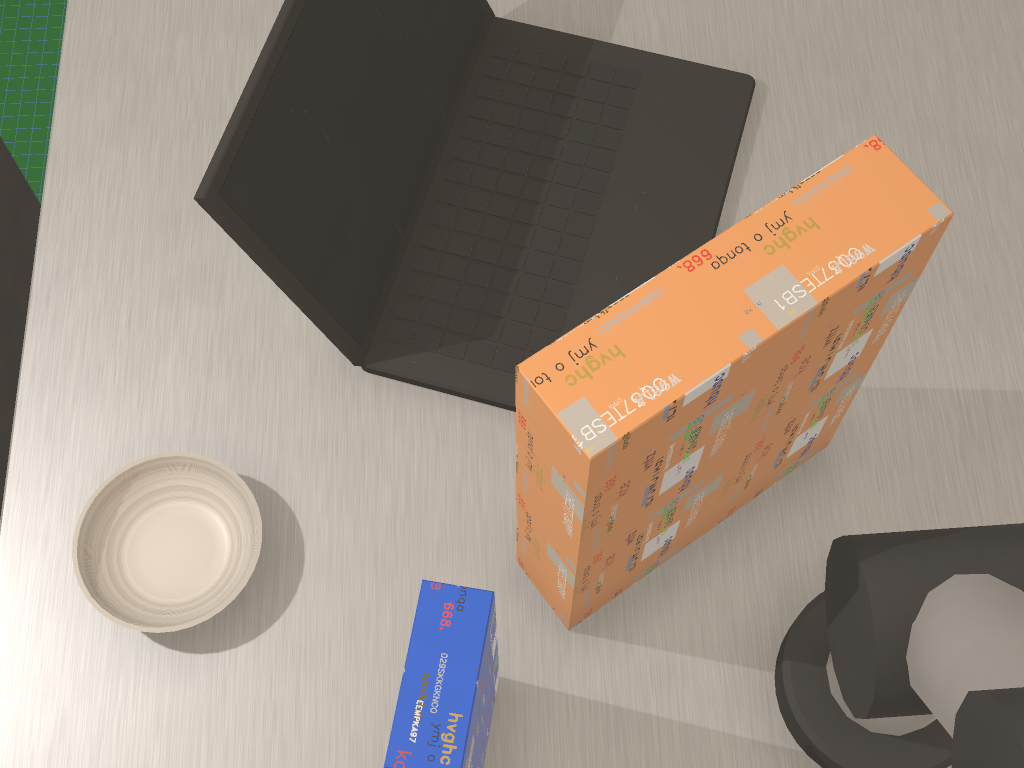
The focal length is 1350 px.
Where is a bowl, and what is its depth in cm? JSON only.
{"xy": [167, 542], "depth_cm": 85.9}
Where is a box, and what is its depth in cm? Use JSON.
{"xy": [712, 377], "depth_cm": 59.5}
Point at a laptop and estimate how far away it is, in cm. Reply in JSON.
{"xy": [466, 180], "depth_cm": 96.2}
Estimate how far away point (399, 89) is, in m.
0.918
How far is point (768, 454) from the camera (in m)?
0.794
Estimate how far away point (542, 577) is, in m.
0.813
